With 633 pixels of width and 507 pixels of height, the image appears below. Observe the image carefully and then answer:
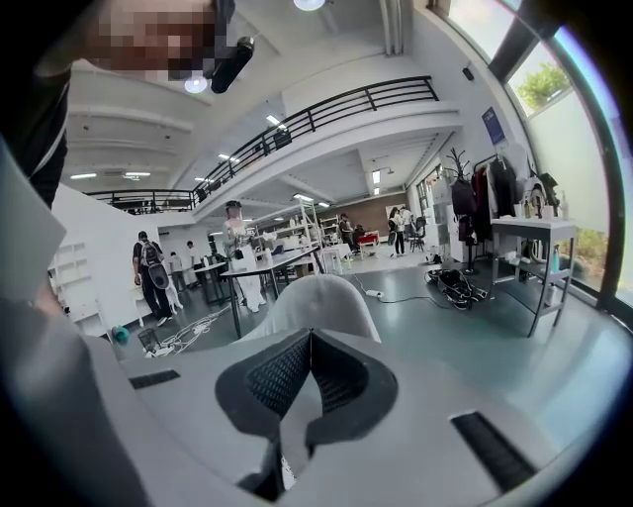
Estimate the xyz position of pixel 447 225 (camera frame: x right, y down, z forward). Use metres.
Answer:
(2.552, -0.597, 2.224)

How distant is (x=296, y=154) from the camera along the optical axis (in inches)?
100.41

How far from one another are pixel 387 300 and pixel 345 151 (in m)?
2.565

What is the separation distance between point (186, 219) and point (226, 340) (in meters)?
5.072

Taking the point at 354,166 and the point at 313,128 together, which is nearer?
the point at 313,128

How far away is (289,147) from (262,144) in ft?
4.083

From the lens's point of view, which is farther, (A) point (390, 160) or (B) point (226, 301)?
(A) point (390, 160)

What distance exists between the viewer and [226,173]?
3.636 metres

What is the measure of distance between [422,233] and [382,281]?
3.478 m

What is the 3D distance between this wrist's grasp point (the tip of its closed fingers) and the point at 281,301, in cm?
34.1

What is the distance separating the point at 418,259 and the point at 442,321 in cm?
278.8

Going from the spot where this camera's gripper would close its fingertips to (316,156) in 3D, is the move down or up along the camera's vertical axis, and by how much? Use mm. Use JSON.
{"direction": "up", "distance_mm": 1884}

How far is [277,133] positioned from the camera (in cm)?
282.6

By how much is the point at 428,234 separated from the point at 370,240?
183.0cm

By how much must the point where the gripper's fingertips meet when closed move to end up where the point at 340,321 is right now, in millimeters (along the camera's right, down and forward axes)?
(74, 99, 227)

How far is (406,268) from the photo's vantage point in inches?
100.14

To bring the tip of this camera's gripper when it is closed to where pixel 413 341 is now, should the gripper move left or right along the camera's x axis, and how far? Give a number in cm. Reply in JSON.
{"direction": "right", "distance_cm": 74.1}

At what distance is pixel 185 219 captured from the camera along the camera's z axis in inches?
166.51

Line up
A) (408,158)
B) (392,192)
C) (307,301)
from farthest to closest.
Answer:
(392,192), (408,158), (307,301)

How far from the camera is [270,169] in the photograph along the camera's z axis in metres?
2.842

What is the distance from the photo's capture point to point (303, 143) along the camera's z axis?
2.387 metres

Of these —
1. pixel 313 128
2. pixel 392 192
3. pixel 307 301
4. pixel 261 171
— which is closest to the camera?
pixel 307 301

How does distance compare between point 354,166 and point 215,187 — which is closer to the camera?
point 354,166

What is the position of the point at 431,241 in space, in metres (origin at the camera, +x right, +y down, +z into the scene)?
(3.511, -0.463, 3.703)

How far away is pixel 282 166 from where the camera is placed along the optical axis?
107.35 inches

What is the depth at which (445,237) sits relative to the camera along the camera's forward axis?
240.3 cm

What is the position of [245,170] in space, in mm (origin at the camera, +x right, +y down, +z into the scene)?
(-1544, -1993, 3012)
